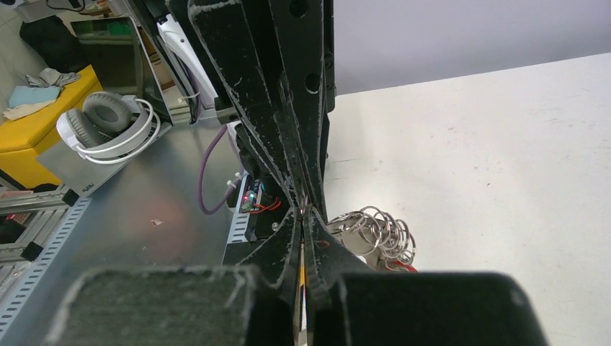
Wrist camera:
sensor-to-spot at (66, 236) distance: 580 mm
sensor-to-spot at (270, 128) distance: 148 mm
distance from camera to the spot at (109, 153): 644 mm
real distance the spot at (396, 171) to the spot at (566, 327): 279 mm
the spot at (498, 210) z-depth: 426 mm
lens-to-spot at (396, 171) distance: 511 mm
distance from the spot at (270, 128) to the spot at (498, 210): 402 mm
